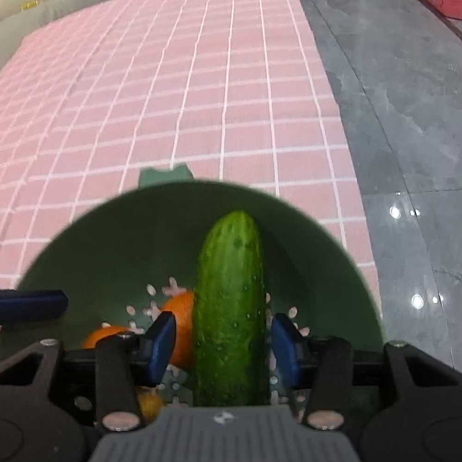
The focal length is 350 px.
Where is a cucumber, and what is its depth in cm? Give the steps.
Position in the image: (230, 307)
Edges: (192, 310), (268, 308)
Size in pixels = sqrt((268 - 192)^2 + (310 - 308)^2) = 76 px
Physical size ≈ 3.8 cm
Distance from the camera = focal length * physical size / size in pixels = 350 * 3.8 / 76 = 17.5 cm
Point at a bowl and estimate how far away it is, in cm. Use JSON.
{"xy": [90, 246], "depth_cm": 19.8}
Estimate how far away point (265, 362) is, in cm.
16.7
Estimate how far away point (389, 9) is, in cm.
124.2
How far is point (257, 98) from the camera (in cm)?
34.4
